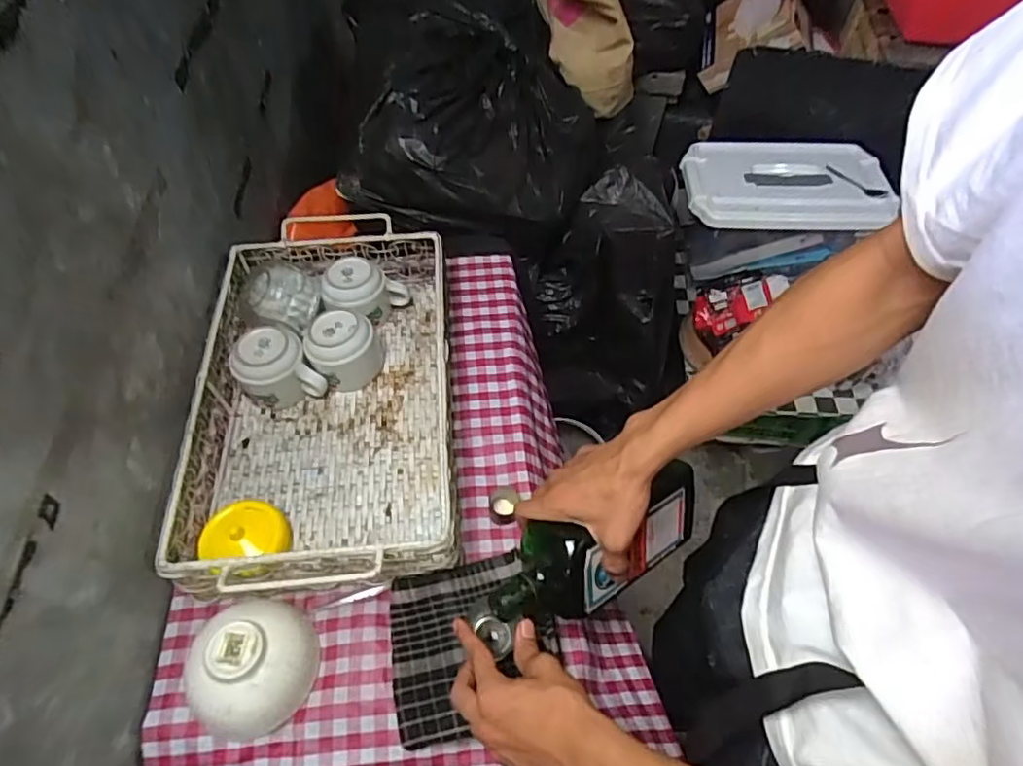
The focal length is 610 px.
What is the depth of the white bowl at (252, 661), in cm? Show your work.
Endpoints: (251, 598), (251, 741)
Real size ≈ 12.1 cm
Size in the image = 741 − 598 = 143 px
Depth = focal length × real size / size in the image = 610 × 12.1 / 143 = 51.6 cm
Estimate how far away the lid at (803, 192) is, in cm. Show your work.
Endpoints: (684, 188), (894, 191)
Real size ≈ 40.9 cm
Size in the image = √((894 − 684)² + (191 − 188)²) = 210 px
Depth = focal length × real size / size in the image = 610 × 40.9 / 210 = 118.8 cm
